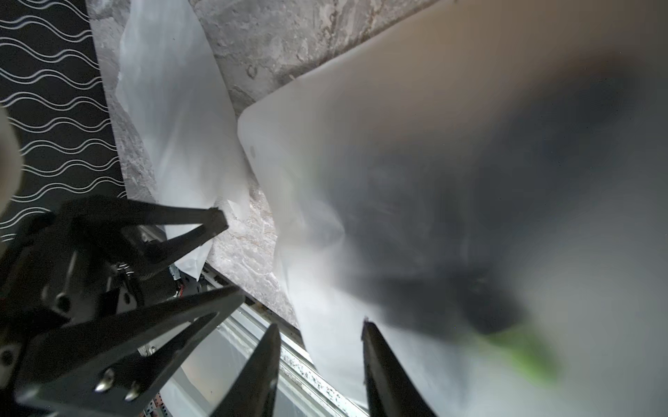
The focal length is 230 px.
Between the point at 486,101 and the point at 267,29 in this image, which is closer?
the point at 486,101

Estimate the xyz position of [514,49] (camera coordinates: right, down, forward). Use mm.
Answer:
(93, -70, 113)

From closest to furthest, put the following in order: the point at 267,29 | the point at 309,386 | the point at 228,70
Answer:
the point at 267,29 < the point at 228,70 < the point at 309,386

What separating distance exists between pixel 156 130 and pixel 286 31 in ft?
0.917

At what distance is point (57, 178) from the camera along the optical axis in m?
0.488

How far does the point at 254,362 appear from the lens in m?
0.072

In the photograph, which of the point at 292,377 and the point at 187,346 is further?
the point at 292,377

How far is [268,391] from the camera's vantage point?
77mm

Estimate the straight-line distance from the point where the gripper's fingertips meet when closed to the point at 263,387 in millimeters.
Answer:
32

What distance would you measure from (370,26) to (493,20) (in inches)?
2.63

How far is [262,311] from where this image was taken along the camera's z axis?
29.6cm

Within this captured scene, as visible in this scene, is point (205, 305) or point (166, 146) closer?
point (205, 305)

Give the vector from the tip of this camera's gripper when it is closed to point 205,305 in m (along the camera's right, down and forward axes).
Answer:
(-0.067, 0.002, 0.035)

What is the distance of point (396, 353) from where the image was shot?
176 millimetres

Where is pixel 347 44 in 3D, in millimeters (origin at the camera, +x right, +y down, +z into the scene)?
(16, -101, 159)

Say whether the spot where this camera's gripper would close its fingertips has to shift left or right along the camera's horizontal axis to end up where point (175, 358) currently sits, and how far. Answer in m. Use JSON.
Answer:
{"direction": "left", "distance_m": 0.084}

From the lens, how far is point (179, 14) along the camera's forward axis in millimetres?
258

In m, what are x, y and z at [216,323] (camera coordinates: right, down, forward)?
(-0.065, 0.068, 0.142)

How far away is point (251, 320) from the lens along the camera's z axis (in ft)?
1.025

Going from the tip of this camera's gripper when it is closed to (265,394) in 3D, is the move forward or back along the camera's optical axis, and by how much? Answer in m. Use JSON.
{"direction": "back", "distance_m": 0.023}

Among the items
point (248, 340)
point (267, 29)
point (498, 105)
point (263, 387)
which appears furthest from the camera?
point (248, 340)

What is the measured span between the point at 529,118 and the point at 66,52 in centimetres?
74.1

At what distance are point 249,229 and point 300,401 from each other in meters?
0.199

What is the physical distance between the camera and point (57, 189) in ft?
1.607

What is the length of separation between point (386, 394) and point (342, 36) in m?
0.183

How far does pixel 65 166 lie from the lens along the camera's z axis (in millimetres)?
492

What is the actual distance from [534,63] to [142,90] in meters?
0.449
